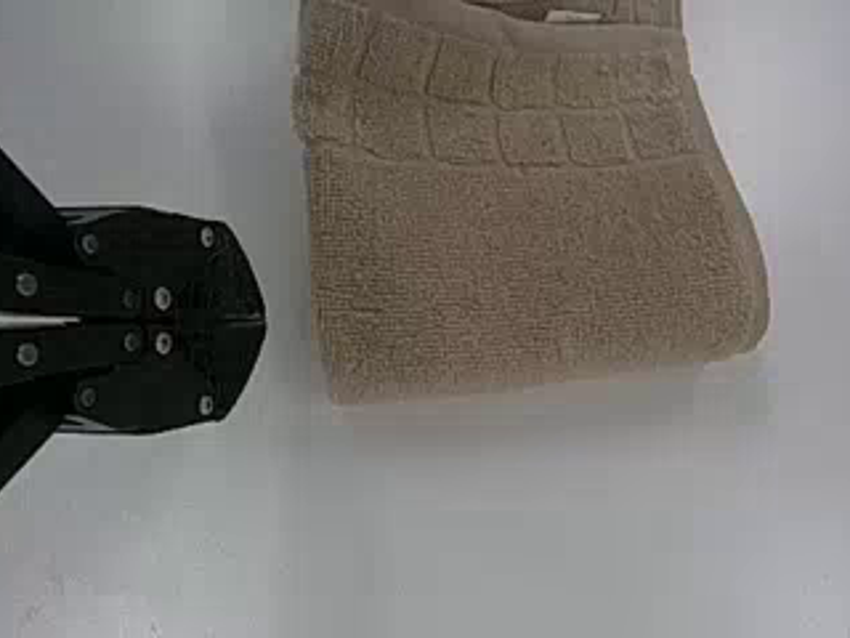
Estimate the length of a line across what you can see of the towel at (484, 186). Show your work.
Actual span ≈ 17.9 cm
Opposite edges: (311, 202), (724, 166)
Span in pixels = √((724 - 311)² + (202 - 166)²) = 415 px
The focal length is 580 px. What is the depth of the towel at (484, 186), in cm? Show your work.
Depth = focal length · actual span / span in pixels = 580 · 17.9 / 415 = 25.0 cm
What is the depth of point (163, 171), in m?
0.259
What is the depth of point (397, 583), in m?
0.219
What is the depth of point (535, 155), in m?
0.249
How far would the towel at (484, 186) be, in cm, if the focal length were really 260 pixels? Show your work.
Depth = focal length · actual span / span in pixels = 260 · 17.9 / 415 = 11.2 cm
